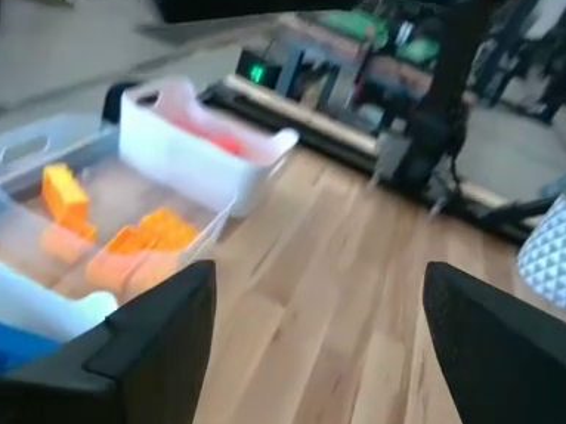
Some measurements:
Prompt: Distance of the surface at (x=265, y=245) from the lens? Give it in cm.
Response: approx. 53.3 cm

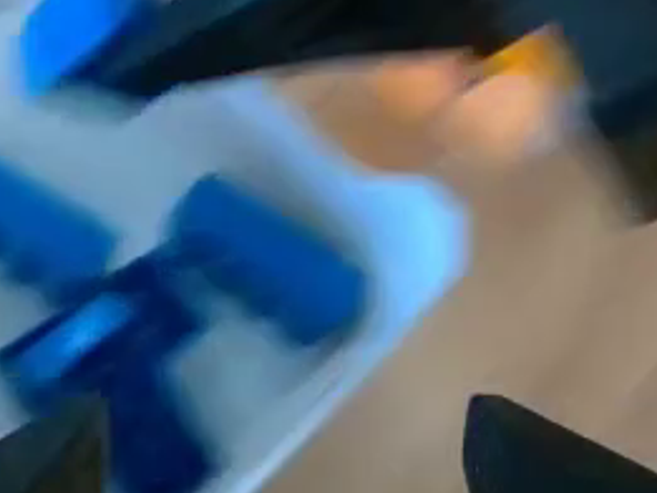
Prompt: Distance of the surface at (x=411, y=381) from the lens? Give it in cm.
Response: approx. 29.5 cm

